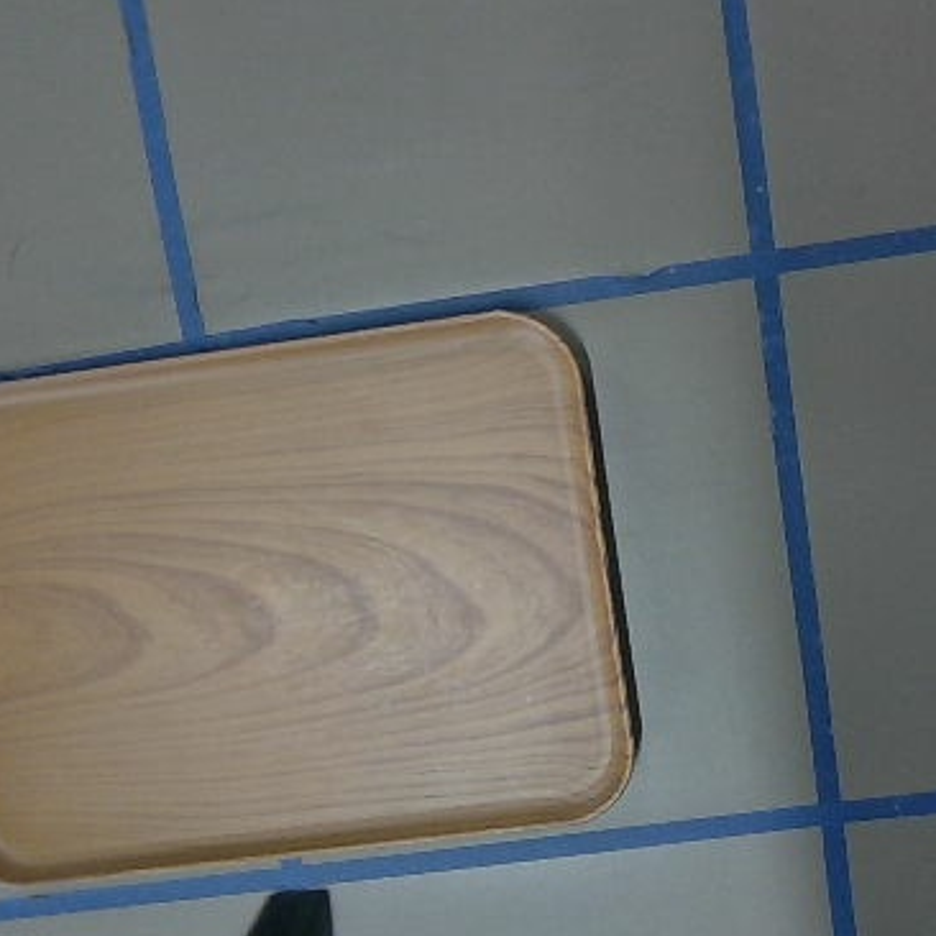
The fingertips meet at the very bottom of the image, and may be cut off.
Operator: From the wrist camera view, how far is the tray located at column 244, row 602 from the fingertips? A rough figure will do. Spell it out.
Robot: Forty centimetres.
